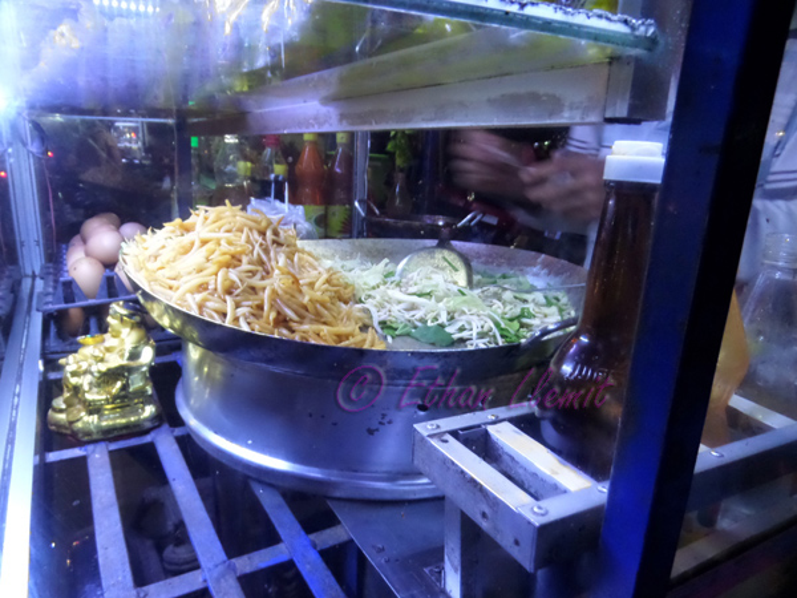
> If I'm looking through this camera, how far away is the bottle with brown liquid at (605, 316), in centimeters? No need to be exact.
49 centimeters
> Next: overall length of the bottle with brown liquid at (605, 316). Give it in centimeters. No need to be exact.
26 centimeters
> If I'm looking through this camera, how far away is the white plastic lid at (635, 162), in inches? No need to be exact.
17 inches
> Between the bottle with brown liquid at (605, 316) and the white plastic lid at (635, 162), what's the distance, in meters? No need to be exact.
0.13 meters
